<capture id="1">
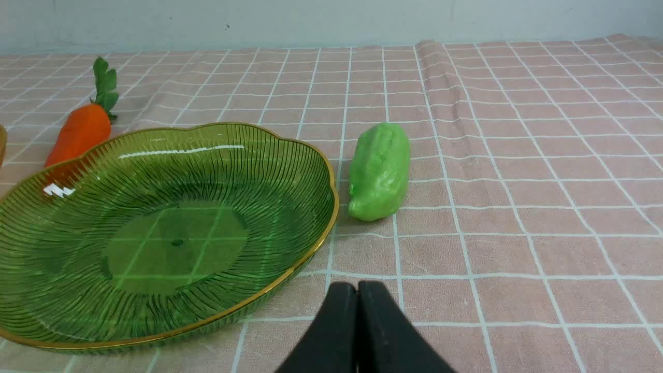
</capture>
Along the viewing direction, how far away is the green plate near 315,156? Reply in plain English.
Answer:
Roughly 36.7 centimeters from the viewpoint.
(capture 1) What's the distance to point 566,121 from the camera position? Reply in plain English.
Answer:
47.2 centimeters, roughly.
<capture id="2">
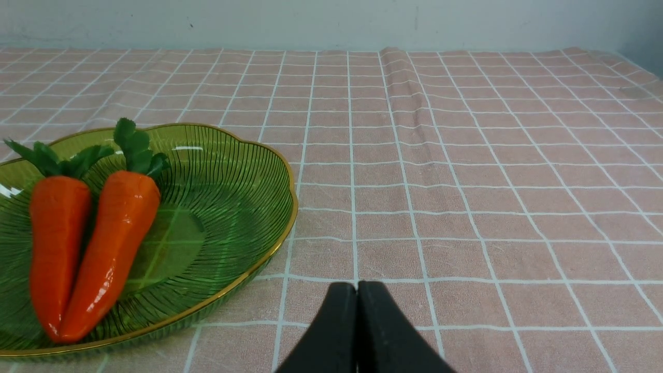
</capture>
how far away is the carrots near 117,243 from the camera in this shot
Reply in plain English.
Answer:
It's 29.0 centimeters away.
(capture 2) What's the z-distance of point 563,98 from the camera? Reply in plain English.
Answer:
Roughly 55.3 centimeters from the viewpoint.
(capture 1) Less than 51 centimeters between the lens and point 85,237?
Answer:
Yes
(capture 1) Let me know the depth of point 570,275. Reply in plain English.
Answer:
It's 30.2 centimeters away.
